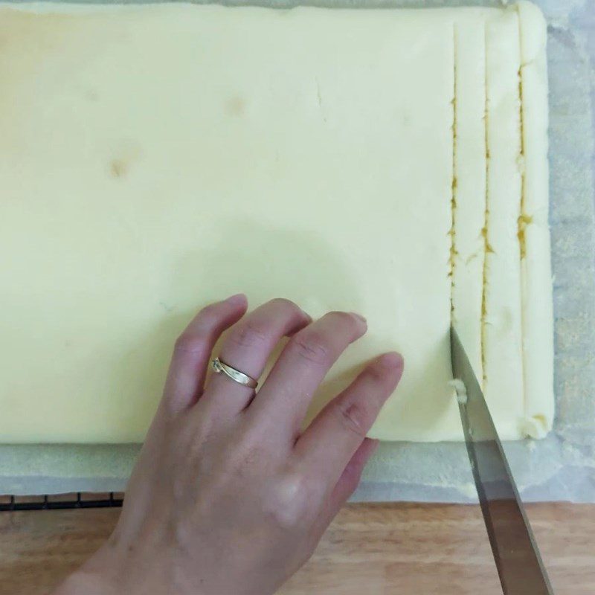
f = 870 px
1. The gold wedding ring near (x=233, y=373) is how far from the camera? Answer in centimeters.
~33.9 centimeters.
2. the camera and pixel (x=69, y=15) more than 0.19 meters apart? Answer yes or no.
Yes.
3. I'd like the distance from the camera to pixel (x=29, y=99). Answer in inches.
~15.8 inches.
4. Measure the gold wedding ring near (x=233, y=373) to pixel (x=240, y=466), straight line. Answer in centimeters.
~3.6 centimeters.
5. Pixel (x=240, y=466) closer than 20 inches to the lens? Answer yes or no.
Yes.
